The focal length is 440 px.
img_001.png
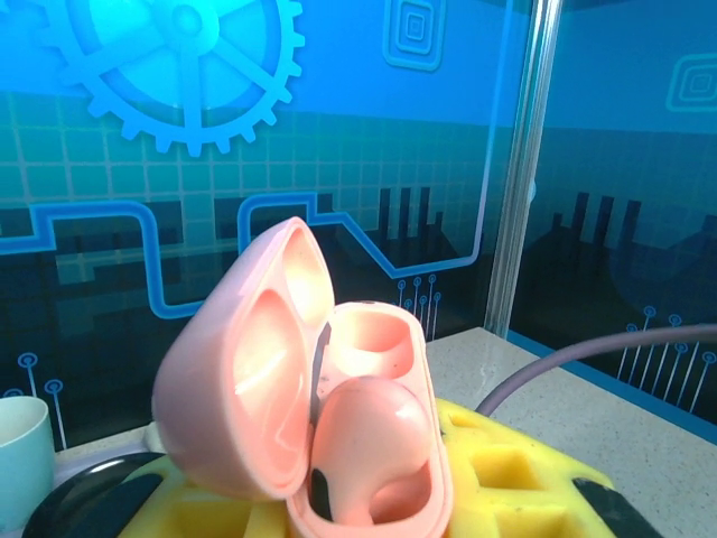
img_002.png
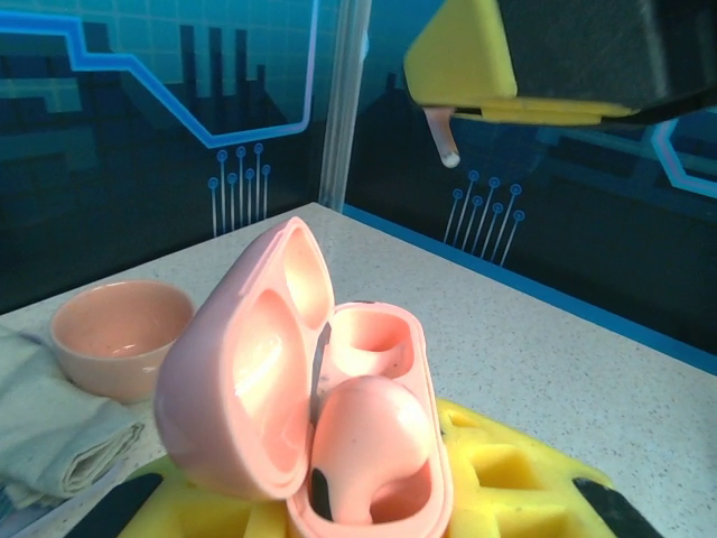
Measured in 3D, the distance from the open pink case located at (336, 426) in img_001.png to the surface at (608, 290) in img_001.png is 821 millimetres.
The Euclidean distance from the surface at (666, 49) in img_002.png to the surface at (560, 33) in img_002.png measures 24 millimetres.
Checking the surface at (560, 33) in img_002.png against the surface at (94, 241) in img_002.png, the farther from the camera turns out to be the surface at (94, 241) in img_002.png.
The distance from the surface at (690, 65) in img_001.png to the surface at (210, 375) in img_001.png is 809 millimetres.
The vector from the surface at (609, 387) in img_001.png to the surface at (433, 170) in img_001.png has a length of 484 millimetres.
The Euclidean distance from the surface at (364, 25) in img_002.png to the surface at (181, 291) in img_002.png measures 561 millimetres.
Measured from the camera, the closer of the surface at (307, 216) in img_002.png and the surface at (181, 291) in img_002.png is the surface at (181, 291) in img_002.png.
